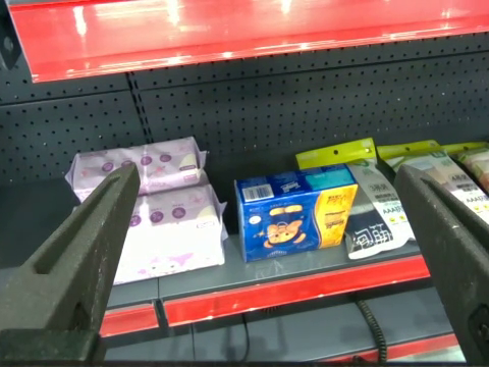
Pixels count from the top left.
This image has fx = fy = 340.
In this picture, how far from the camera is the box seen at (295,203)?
17.7 inches

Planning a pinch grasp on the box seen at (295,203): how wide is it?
6.3 inches

